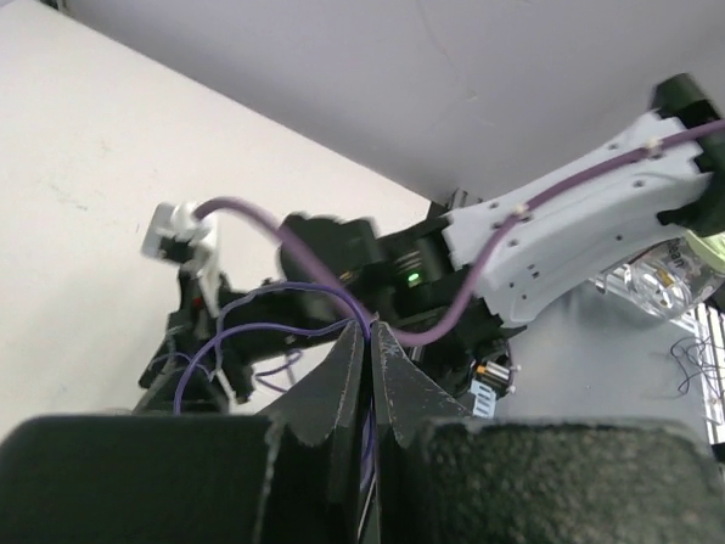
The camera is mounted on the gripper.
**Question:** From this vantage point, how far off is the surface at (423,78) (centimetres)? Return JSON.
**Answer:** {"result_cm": 71.0}

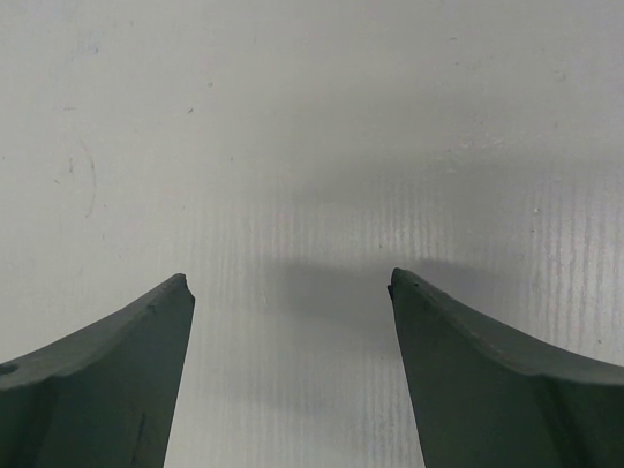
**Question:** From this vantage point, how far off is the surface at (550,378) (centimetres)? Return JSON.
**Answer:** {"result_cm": 6.5}

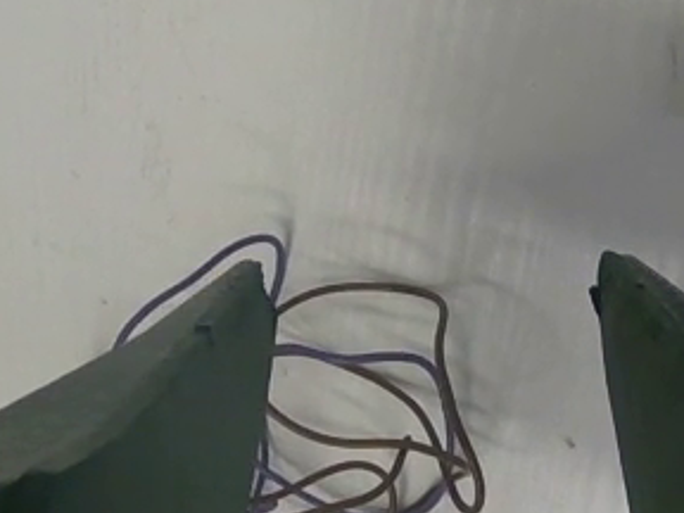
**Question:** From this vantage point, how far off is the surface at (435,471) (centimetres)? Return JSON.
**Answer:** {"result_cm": 22.5}

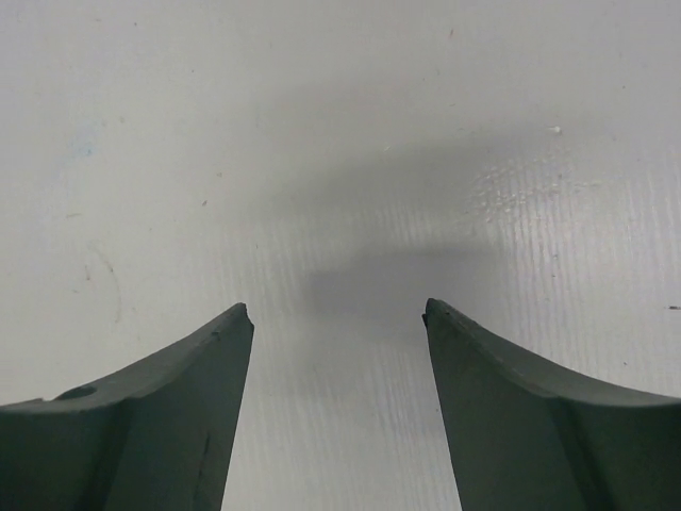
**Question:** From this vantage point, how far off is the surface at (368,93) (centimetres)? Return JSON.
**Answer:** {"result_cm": 20.2}

